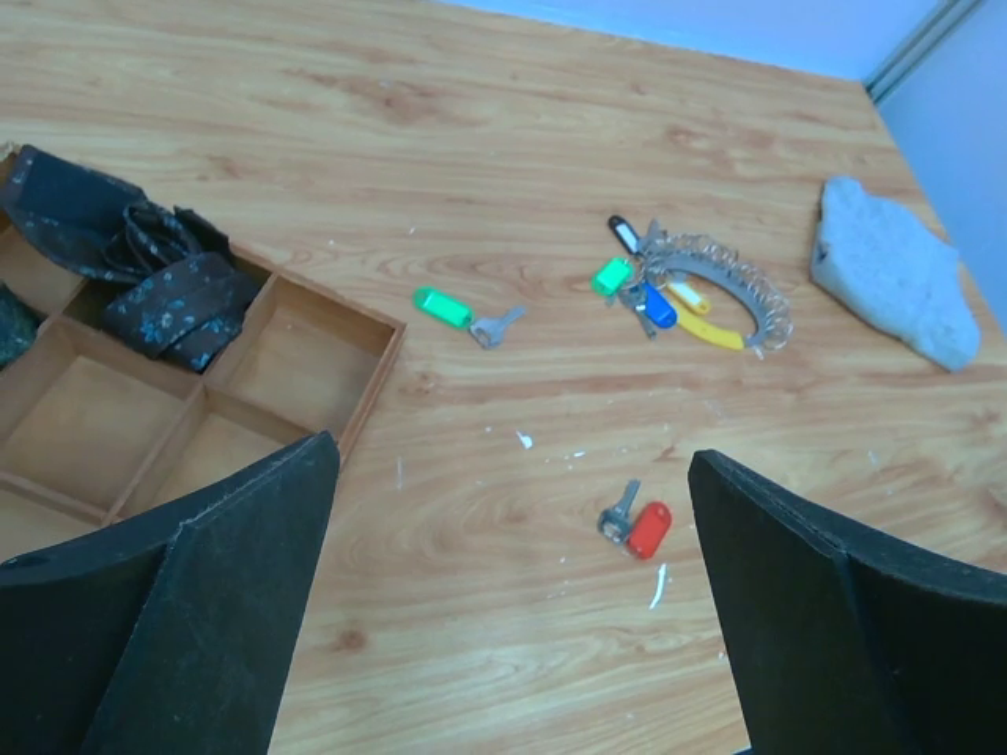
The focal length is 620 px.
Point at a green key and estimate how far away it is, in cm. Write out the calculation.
Pixel: (438, 305)
Endpoints: (416, 294), (471, 321)
Size in pixels = √((471 − 416)² + (321 − 294)²) = 61 px
Physical size ≈ 4.6 cm
Distance = focal length × physical size ÷ size in pixels = 620 × 4.6 ÷ 61 = 46.8 cm
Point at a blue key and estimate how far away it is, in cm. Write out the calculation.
Pixel: (658, 307)
Endpoints: (646, 297), (674, 325)
Size in pixels = √((674 − 646)² + (325 − 297)²) = 40 px
Physical size ≈ 3.4 cm
Distance = focal length × physical size ÷ size in pixels = 620 × 3.4 ÷ 40 = 52.7 cm
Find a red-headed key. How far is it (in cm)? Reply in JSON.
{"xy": [652, 522], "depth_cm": 44.1}
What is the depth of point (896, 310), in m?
0.611
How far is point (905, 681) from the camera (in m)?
0.067
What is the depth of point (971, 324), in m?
0.639
